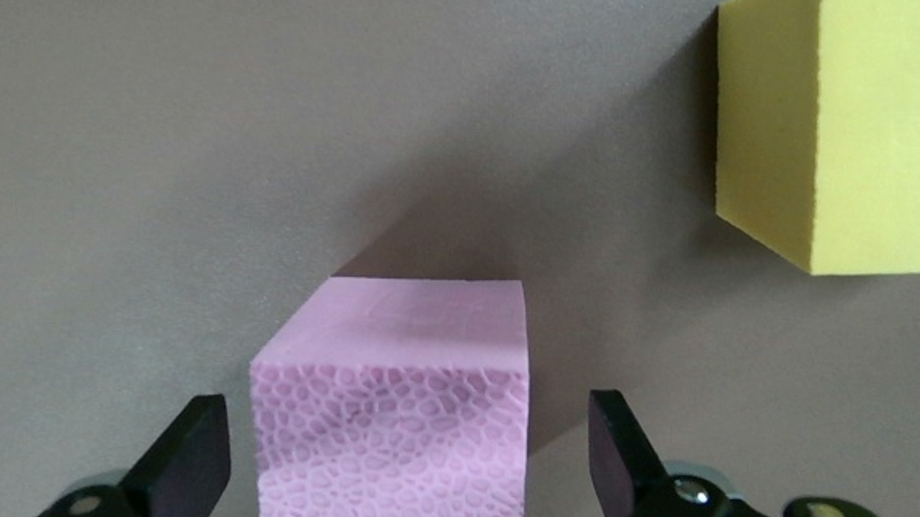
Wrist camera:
[request] Viewing the camera frame correctly, on which side of the gripper is the yellow cube at (838, 55), right or left?
[A] left
[B] right
[reply] B
[request] A person faces the camera. To push the pink block at (390, 388) toward the yellow cube at (838, 55), which way should they slide it, their left or right?
[A] right
[B] left
[reply] B
